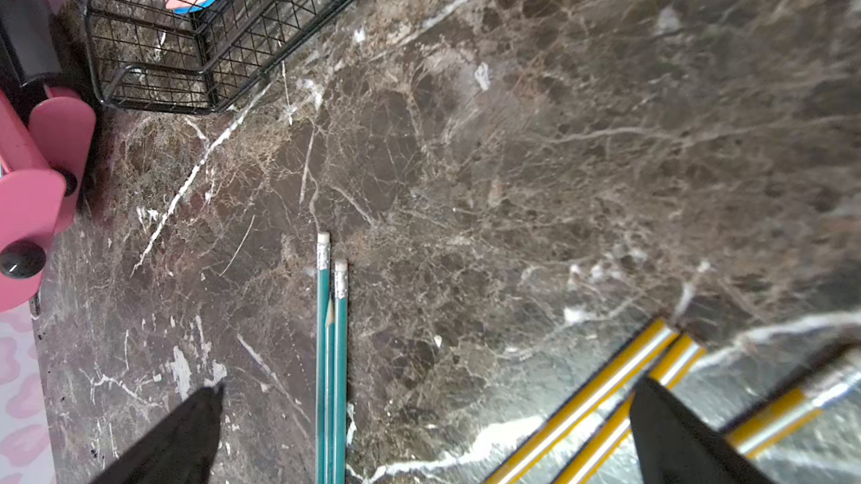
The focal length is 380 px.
> Lateral offset direction of the yellow pencil near (645, 348) relative to the TCP: left or right?
A: right B: left
A
> my fingertips and the teal pencil near (324, 237): how far apart?
A: 45 millimeters B: 142 millimeters C: 80 millimeters D: 25 millimeters
B
> Check whether the round black knob near (21, 260) sits less than 600 millimeters away from the jaw tips.
A: Yes B: No
A
> Ignoring left-right and up-down, how far ahead of the fingers along the tool axis is the yellow pencil near (645, 348)?
A: 19 millimeters B: 79 millimeters C: 39 millimeters D: 160 millimeters
C
